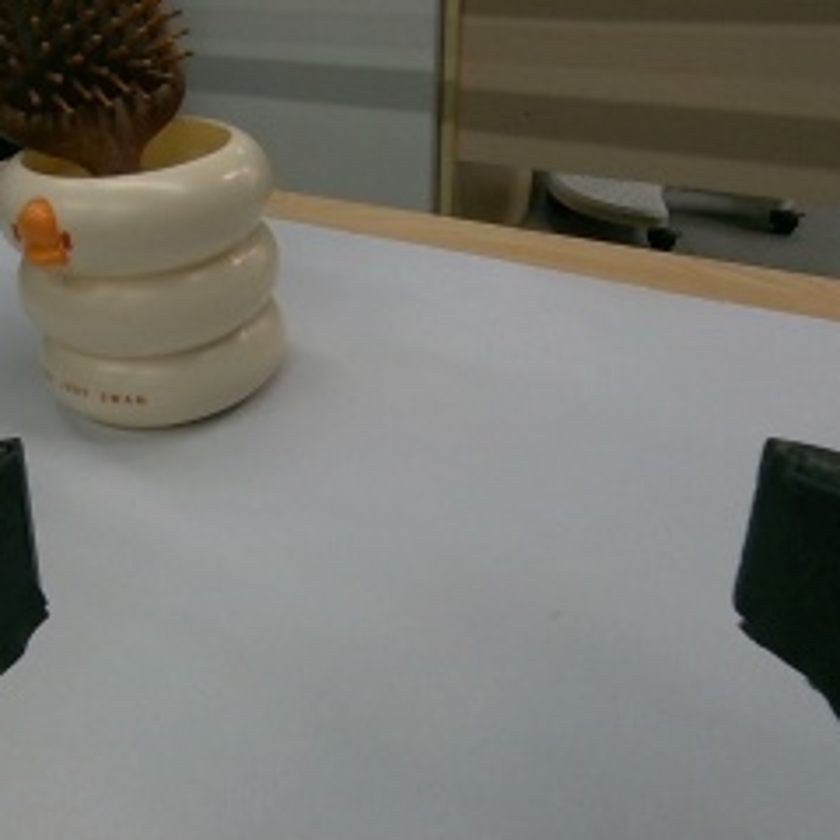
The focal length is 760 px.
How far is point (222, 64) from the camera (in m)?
1.62
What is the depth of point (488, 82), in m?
1.39
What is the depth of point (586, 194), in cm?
186.4
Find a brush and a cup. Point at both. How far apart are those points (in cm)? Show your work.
Brush: pixel (75, 68), depth ~ 27.1 cm
Cup: pixel (148, 278), depth ~ 26.5 cm
Offset in the image plane ~ 8.1 cm
Depth offset = 27.1 - 26.5 = 0.6 cm
Distance = sqrt(offset in the image plane**2 + depth offset**2) = sqrt(8.1**2 + 0.6**2) = 8.1 cm
